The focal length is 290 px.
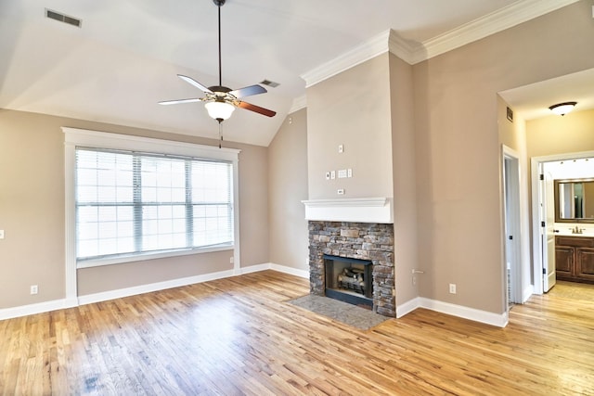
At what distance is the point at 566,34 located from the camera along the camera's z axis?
2.93 m

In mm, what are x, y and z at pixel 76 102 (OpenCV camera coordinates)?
(-3284, -1424, 4328)

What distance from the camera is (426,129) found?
396 cm

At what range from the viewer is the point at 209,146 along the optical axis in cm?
586

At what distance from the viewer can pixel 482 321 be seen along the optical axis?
3455 millimetres

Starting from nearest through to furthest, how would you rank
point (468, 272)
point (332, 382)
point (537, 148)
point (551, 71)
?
point (332, 382), point (551, 71), point (468, 272), point (537, 148)

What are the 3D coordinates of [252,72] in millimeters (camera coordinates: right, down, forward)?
(-702, -1995, 4625)

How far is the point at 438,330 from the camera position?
328 cm

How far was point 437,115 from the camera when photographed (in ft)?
12.6

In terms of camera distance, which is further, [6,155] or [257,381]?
[6,155]

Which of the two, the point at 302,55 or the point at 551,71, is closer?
the point at 551,71

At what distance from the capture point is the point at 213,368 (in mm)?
2637

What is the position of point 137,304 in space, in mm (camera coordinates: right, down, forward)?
(-2427, 1627, 4430)

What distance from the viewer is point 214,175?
602cm

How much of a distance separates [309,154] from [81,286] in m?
4.10

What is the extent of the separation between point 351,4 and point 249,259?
5.04m

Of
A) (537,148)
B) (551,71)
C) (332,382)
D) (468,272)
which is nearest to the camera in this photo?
(332,382)

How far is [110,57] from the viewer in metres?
3.96

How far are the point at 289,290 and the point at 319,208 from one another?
1.60 m

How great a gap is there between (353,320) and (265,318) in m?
1.12

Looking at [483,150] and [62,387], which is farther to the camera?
[483,150]

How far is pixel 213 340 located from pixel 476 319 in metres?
3.09

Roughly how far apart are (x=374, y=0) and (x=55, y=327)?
17.5ft
